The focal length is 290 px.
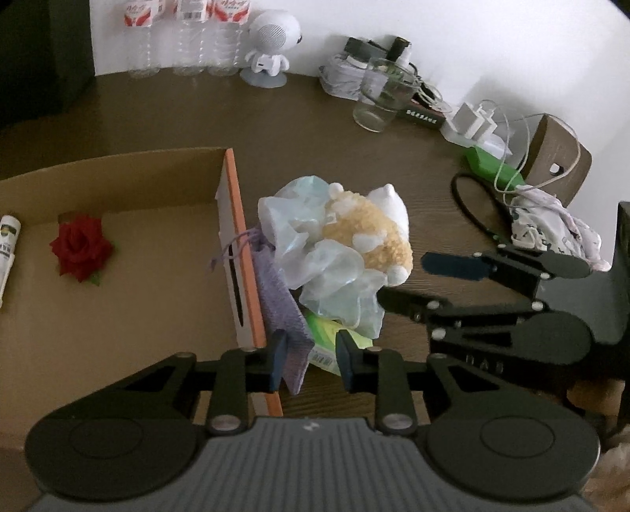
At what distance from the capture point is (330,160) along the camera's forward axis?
1.214 ft

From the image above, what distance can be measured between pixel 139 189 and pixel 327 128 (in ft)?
0.92

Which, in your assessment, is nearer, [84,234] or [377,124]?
[84,234]

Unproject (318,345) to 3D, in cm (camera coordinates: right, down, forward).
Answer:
(0.2, 6.1, 21.1)

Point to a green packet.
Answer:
[330,342]

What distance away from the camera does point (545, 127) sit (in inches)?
17.45

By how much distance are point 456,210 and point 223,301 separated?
35.4cm

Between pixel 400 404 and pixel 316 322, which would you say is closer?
pixel 400 404

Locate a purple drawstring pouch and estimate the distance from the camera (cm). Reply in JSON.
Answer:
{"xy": [282, 310], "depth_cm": 16.7}

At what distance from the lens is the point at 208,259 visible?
0.837ft

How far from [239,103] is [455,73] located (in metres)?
0.47

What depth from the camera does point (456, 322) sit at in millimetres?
146

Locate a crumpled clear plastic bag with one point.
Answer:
(315, 252)

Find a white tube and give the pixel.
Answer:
(8, 244)

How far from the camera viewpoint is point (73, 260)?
7.35 inches

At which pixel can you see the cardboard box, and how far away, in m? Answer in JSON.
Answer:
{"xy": [117, 169], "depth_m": 0.207}

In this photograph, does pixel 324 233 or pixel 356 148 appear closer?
pixel 324 233

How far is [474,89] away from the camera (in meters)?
0.53

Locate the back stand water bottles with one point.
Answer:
(184, 35)

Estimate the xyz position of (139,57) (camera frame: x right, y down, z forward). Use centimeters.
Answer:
(-29.2, -34.0, 32.7)

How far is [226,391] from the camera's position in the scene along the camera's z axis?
2.80 inches

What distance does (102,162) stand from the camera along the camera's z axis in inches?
7.62

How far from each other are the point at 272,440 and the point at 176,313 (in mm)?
204
